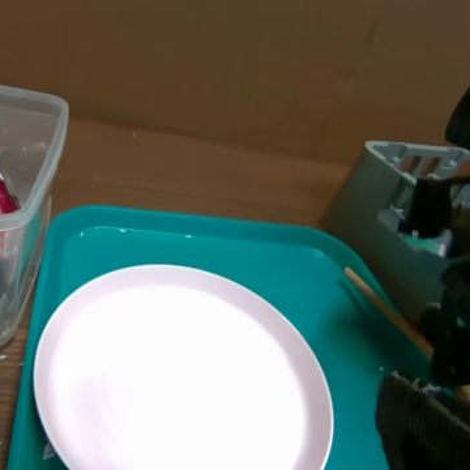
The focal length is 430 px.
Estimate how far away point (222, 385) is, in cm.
28.0
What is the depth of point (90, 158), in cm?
50.5
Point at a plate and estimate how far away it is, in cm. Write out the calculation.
Pixel: (179, 379)
Edges: (34, 367), (320, 367)
Size in the image = 320 − 34 = 286 px
Physical size ≈ 19.1 cm
Depth = focal length × physical size / size in the image = 430 × 19.1 / 286 = 28.7 cm
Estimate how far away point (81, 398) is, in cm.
24.6
